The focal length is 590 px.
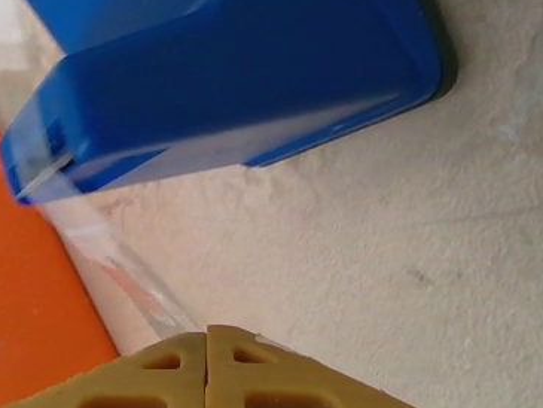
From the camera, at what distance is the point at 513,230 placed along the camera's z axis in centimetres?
10.8

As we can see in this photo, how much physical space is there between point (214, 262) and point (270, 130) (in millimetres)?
100

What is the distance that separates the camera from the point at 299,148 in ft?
0.411

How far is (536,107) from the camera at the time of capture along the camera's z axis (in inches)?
3.84

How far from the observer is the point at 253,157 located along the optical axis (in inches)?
5.05

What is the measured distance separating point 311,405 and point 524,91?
0.060m

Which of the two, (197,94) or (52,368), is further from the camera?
(52,368)

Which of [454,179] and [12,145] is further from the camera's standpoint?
[454,179]

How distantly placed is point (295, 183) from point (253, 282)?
40 mm

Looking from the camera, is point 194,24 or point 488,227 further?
point 488,227

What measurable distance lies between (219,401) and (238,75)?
0.042 meters

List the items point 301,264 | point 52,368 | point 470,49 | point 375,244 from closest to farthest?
point 470,49 < point 375,244 < point 301,264 < point 52,368

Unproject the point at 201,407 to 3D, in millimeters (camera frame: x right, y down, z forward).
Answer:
(-8, 23, 70)

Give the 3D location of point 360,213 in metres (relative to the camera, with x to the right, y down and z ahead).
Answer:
(0.020, 0.002, 0.134)

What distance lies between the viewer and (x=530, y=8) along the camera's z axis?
93 mm

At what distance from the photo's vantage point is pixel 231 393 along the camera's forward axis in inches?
2.89

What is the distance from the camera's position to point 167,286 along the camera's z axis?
22.0cm

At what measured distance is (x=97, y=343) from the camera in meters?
0.278

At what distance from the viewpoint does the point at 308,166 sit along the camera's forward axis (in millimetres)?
142

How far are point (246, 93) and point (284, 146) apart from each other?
0.041 m

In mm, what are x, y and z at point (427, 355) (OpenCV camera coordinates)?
(33, 32, 132)

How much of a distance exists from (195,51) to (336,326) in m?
0.093

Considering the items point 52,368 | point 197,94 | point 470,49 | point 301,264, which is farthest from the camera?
point 52,368
